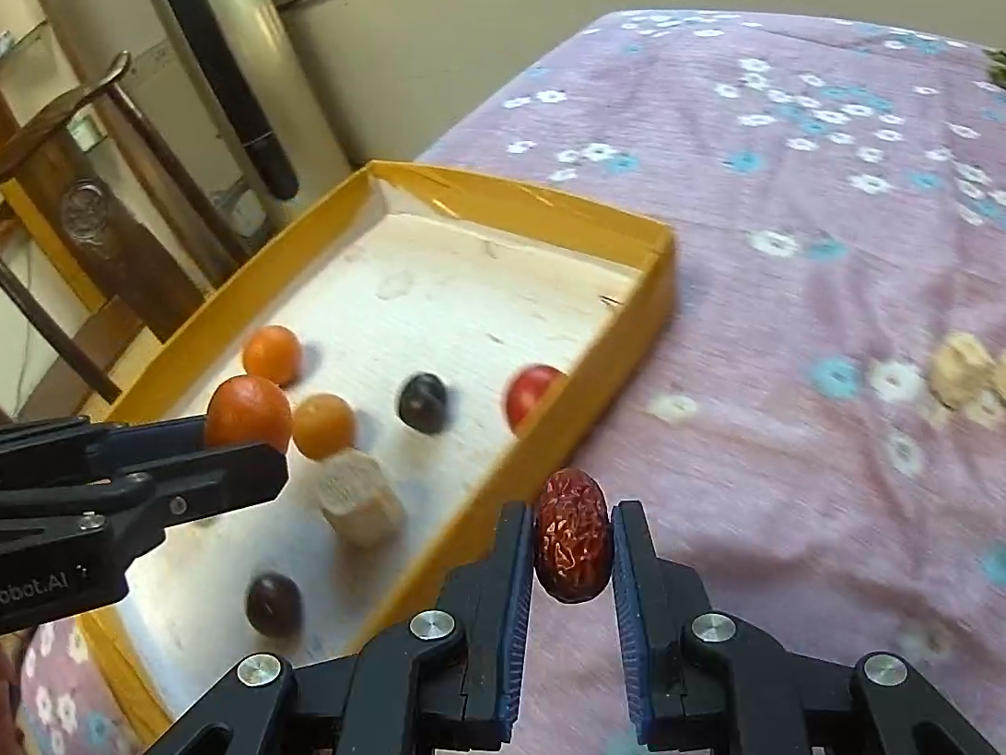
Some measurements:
Q1. Could you tell me whether the wrinkled red date @ (571, 519) would fit into a gap 3 centimetres wide?
A1. Yes

Q2. distance the dark round fruit @ (423, 394) and the orange @ (249, 406)
A2. 9.9 centimetres

Q3. Tell me: the orange @ (249, 406) or the dark round fruit @ (423, 394), which is nearer the camera?
A3. The orange

